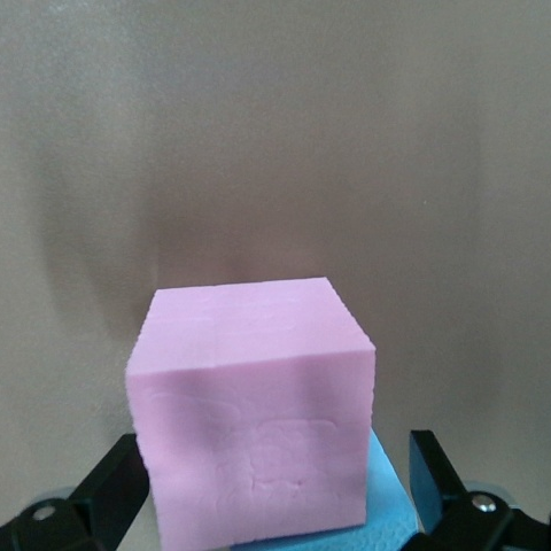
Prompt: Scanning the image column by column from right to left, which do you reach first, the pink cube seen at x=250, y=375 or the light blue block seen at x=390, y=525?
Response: The light blue block

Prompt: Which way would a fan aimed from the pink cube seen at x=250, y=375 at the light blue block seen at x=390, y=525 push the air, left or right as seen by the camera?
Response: Right

